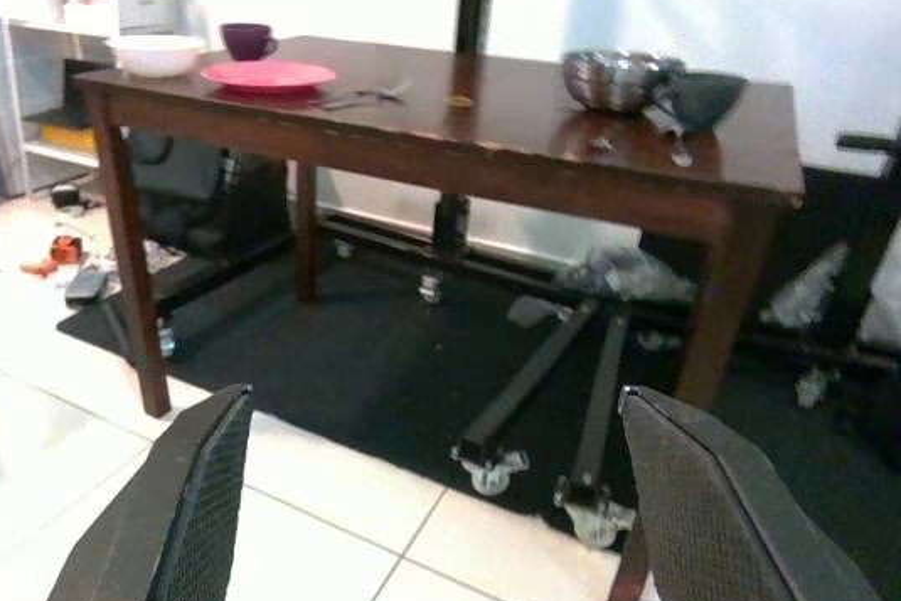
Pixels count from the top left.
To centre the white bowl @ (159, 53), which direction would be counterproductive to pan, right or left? right
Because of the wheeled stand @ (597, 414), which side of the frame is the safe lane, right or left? left
